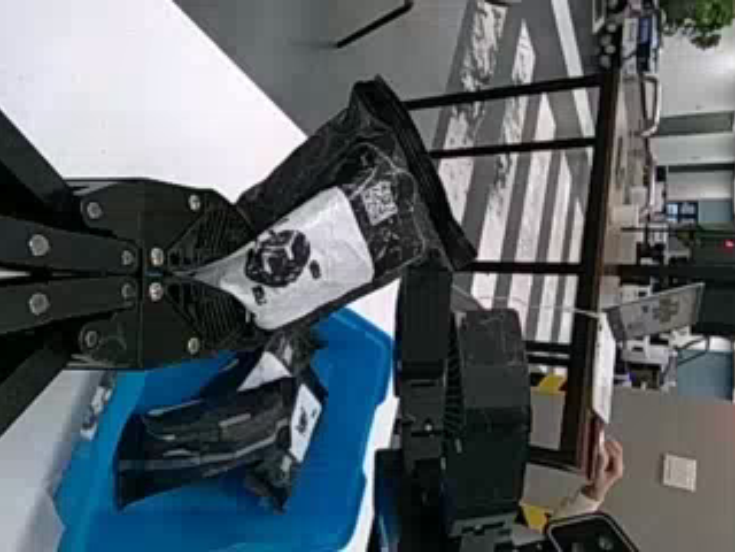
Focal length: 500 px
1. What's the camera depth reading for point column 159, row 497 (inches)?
I'd say 17.3 in.
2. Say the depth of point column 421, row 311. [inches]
That's 10.7 in.
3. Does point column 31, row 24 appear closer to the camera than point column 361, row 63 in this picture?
yep
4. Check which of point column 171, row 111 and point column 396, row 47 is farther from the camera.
Point column 396, row 47 is further away.
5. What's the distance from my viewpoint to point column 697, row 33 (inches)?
Point column 697, row 33 sits about 288.2 in away.
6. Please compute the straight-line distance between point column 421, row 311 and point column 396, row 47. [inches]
About 85.7 in, straight-line.
